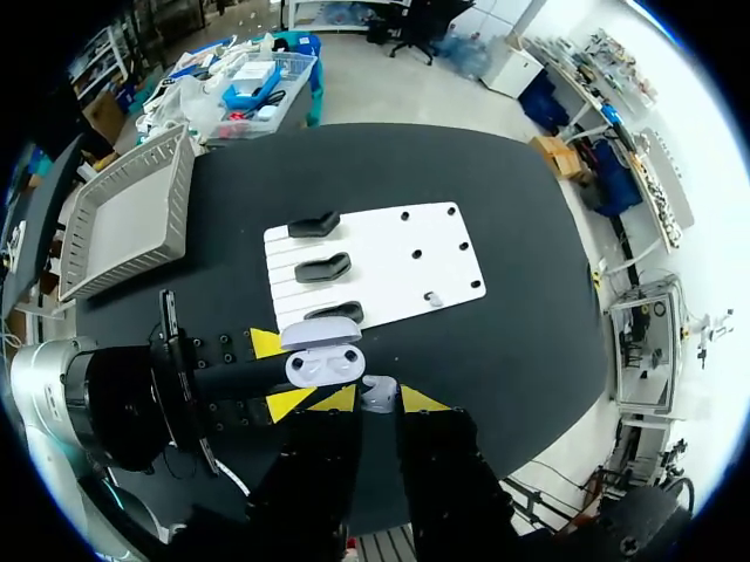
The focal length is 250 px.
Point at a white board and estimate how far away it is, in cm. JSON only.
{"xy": [389, 281], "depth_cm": 33.0}
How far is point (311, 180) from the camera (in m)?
0.343
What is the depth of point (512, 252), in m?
0.393
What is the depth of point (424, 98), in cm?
148.7
